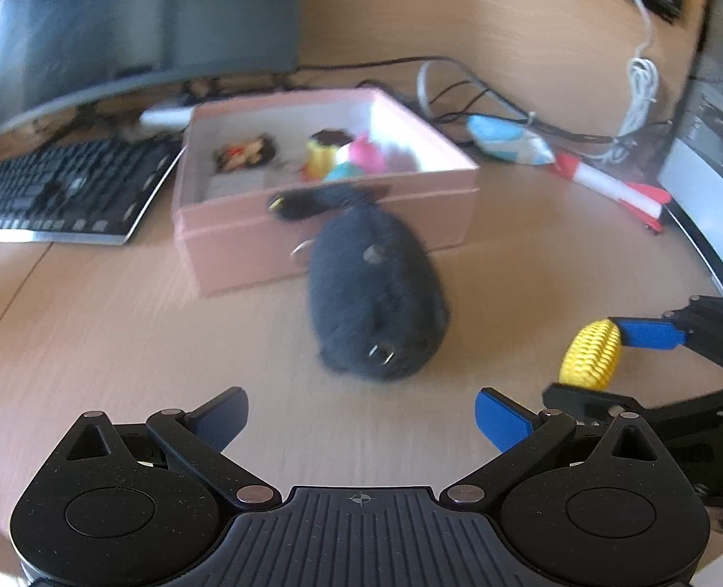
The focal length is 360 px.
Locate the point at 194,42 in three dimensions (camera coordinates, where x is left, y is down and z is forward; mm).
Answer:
(174, -265, 276)

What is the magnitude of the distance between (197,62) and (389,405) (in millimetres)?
376

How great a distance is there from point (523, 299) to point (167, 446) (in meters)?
0.238

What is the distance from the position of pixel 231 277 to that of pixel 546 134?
1.591 feet

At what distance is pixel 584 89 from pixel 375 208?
47.1 cm

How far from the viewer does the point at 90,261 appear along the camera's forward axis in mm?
232

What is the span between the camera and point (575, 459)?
8.0cm

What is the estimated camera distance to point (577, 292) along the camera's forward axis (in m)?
0.252

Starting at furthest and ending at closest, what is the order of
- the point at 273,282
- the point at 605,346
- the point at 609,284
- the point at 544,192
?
the point at 544,192 → the point at 609,284 → the point at 273,282 → the point at 605,346

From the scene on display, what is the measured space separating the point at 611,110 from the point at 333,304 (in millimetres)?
556

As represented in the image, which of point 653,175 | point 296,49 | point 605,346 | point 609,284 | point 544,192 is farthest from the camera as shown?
point 653,175

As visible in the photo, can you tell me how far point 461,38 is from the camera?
1.233 feet

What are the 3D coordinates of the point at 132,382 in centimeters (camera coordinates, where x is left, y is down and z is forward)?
(13.3, 5.1, 17.2)

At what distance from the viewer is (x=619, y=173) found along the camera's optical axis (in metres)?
0.447

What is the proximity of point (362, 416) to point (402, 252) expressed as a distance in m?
0.084

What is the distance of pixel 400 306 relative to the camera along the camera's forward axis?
15.2cm

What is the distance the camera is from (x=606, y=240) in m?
0.311

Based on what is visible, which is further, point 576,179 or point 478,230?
point 576,179

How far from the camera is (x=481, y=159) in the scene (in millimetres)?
391

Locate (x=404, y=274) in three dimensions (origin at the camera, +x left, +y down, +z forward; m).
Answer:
(-0.018, -0.008, 0.155)

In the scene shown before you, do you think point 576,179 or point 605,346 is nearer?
point 605,346

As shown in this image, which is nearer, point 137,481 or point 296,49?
point 137,481

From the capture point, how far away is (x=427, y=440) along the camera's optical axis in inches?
6.62
